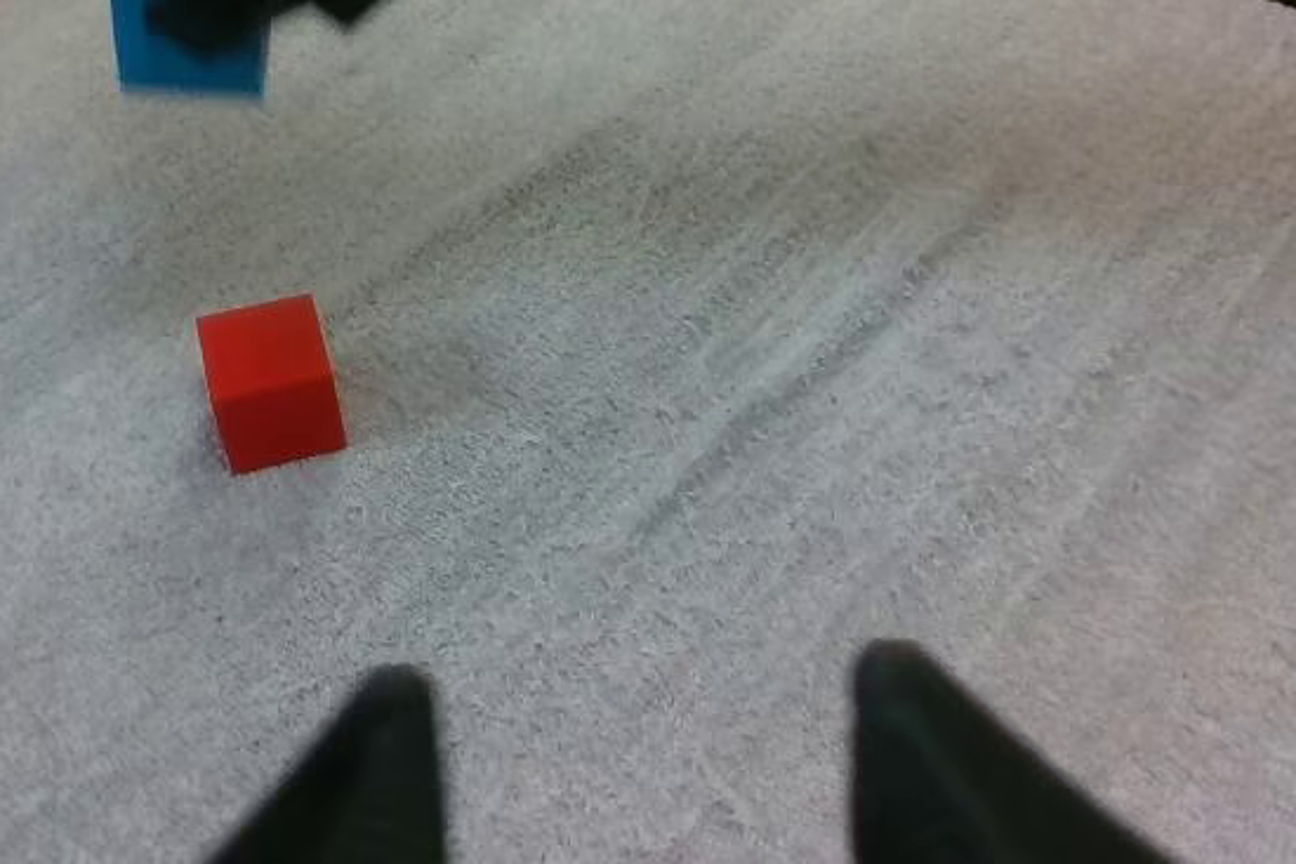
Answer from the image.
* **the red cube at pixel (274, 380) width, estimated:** 4.0cm
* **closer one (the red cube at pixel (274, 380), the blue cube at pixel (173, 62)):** The blue cube
